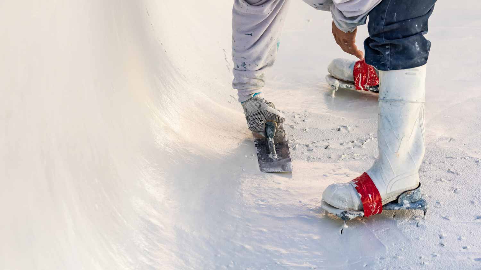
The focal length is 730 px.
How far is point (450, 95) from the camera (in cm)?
251.4
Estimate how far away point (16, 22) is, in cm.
150.8
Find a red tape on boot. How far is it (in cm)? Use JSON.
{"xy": [368, 194], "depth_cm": 181.3}
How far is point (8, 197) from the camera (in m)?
1.457
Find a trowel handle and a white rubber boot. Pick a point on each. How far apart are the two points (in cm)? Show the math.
Trowel handle: at (271, 137), depth ≈ 219.8 cm
White rubber boot: at (393, 141), depth ≈ 180.9 cm
Offset in the image plane ≈ 28.8 cm
Depth offset = 219.8 - 180.9 = 38.9 cm
Total distance = sqrt(offset in the image plane^2 + depth offset^2) = sqrt(28.8^2 + 38.9^2) = 48.4 cm
